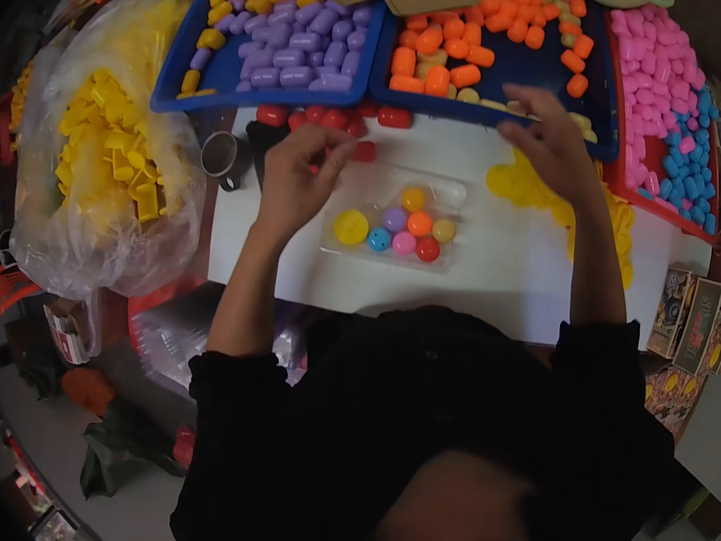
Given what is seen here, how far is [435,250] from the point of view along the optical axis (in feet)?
1.204

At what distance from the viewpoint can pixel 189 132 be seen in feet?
1.239

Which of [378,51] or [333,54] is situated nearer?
[378,51]

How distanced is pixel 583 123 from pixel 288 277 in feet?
1.706

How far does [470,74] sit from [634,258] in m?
0.453

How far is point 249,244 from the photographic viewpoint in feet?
0.936

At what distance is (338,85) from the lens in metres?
0.323

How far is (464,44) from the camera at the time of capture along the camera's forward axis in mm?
321

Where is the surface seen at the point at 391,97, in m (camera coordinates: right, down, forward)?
(0.035, -0.224, 0.337)

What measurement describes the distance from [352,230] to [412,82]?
0.693 ft

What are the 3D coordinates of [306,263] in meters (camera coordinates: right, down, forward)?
(-0.076, -0.010, 0.415)

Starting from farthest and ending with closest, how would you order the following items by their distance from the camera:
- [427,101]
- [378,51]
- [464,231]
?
[464,231], [427,101], [378,51]

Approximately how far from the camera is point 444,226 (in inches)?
14.04

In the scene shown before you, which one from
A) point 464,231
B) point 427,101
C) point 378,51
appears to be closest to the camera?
point 378,51

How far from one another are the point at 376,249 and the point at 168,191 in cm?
35.3

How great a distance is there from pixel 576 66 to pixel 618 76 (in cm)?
8.1

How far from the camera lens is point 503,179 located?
371 mm

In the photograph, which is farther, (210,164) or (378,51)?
(210,164)

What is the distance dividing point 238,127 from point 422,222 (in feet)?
1.075

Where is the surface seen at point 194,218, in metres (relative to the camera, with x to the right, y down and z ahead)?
(-0.267, -0.080, 0.413)

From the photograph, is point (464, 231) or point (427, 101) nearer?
point (427, 101)

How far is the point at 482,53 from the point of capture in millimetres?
327

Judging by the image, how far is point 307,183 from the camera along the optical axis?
0.250 metres
